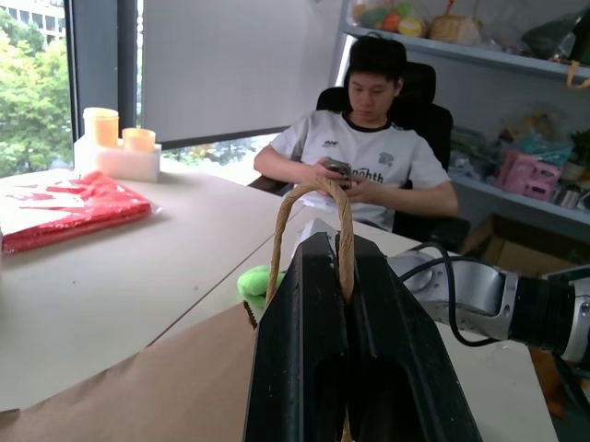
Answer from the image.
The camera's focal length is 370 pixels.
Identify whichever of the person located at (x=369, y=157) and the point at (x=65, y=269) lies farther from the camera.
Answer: The person located at (x=369, y=157)
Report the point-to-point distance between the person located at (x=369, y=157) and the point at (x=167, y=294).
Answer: 77.3 cm
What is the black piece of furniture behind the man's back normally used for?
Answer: Sitting on
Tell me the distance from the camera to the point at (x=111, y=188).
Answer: 60.2 cm
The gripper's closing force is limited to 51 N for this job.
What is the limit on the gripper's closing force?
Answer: 51 N
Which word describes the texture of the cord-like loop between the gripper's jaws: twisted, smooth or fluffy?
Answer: Twisted
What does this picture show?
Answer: A black gripper holds the twisted handle of a brown paper bag over a white table, while a person sits in a chair behind it looking at a handheld device.
